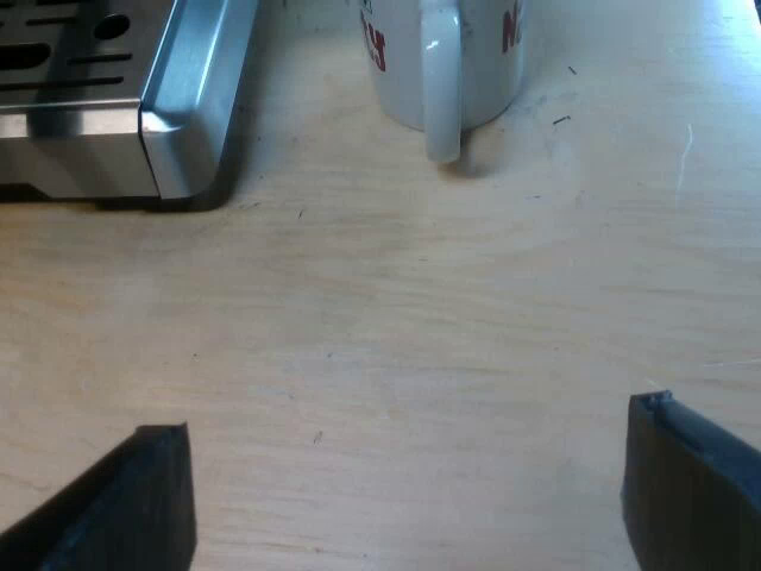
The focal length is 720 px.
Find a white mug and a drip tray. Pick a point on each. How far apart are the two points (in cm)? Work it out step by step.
White mug: at (439, 60), depth ≈ 30.1 cm
Drip tray: at (177, 107), depth ≈ 33.0 cm
Gap across the image ≈ 11.7 cm
Depth gap = 33.0 − 30.1 = 2.9 cm
Distance = √(gap across the image² + depth gap²) = √(11.7² + 2.9²) = 12.1 cm
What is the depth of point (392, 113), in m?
0.38
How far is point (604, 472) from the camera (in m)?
0.28
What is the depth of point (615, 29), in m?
0.40
